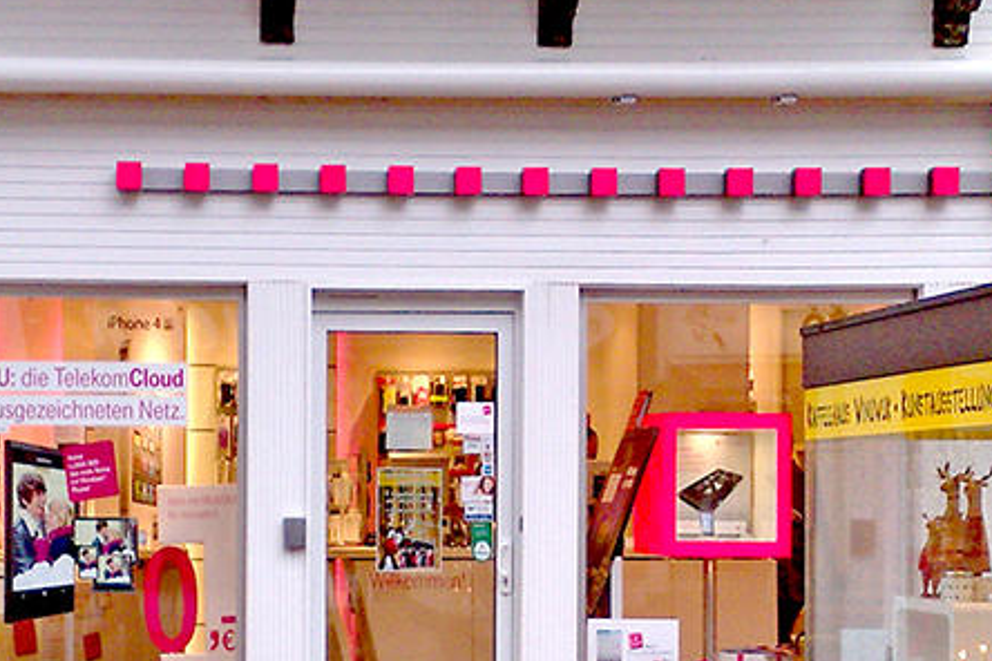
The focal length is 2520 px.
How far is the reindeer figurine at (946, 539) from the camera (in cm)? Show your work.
Edge pixels: (949, 466), (930, 595)
True size: about 38.4 cm
Size in pixels = sqrt((949 - 930)^2 + (595 - 466)^2) = 130 px
Depth = focal length * true size / size in pixels = 2520 * 38.4 / 130 = 744.4 cm
